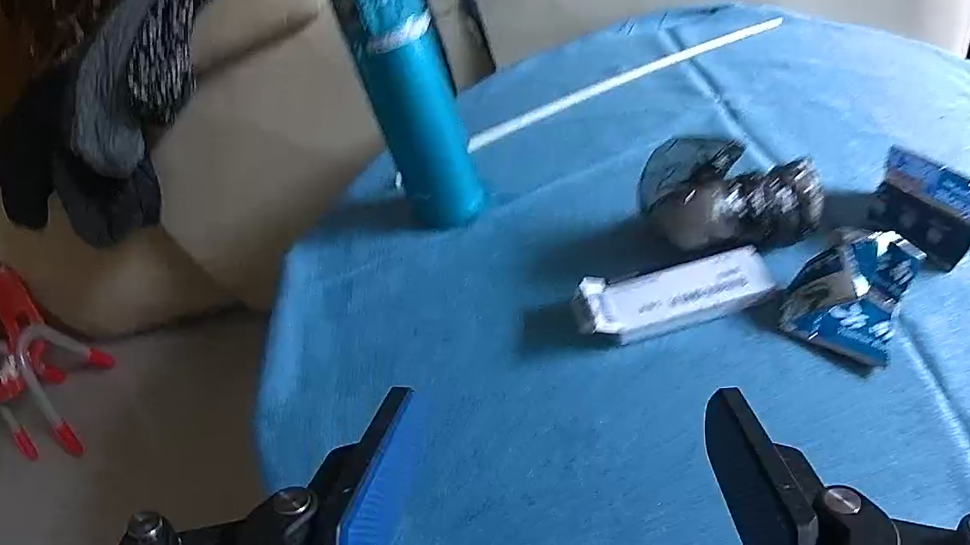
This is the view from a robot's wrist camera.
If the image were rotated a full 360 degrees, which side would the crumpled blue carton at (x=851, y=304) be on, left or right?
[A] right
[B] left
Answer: A
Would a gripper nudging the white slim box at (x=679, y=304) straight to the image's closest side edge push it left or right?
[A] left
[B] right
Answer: B
